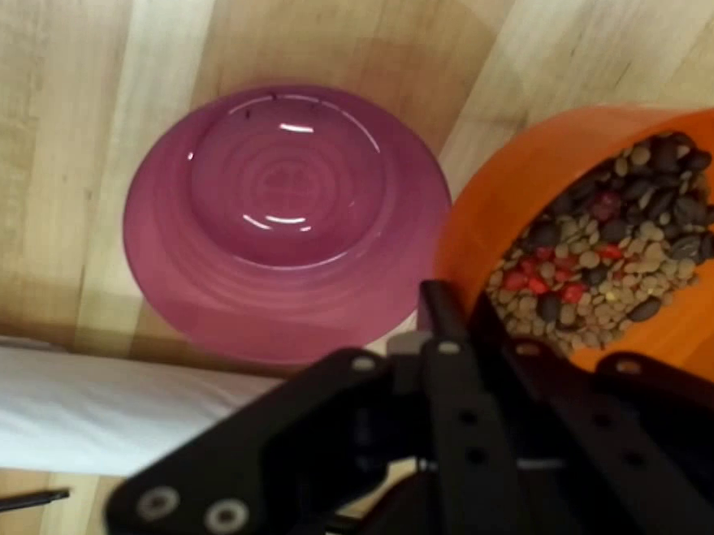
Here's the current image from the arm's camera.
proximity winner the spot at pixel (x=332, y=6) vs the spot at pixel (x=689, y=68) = the spot at pixel (x=332, y=6)
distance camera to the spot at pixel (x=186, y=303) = 9.4 in
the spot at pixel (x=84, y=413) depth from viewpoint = 10.3 in
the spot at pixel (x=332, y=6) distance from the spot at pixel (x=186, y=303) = 5.1 in
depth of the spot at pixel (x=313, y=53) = 9.0 in
